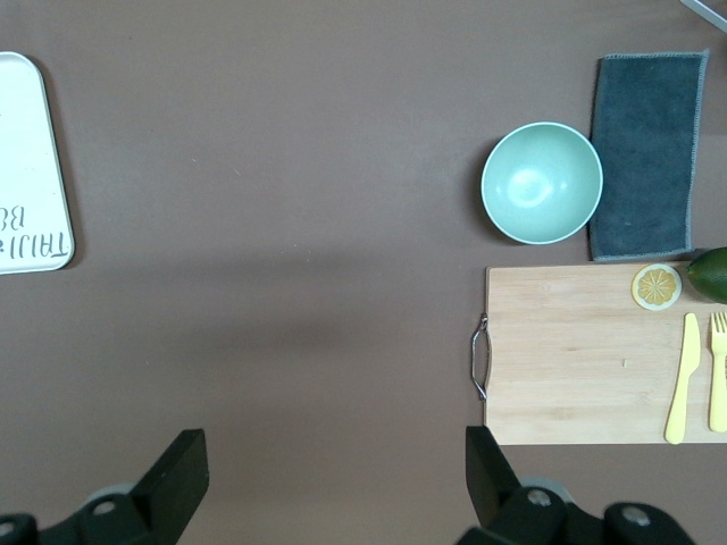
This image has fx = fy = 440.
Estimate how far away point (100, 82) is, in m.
0.535
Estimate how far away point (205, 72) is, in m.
0.529
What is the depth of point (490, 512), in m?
0.118
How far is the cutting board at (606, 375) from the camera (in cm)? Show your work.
Real size ≈ 23.7 cm
Endpoints: (606, 264), (607, 442)
Size in pixels = √((607 - 606)² + (442 - 264)²) = 178 px
Depth = focal length · real size / size in pixels = 440 · 23.7 / 178 = 58.6 cm
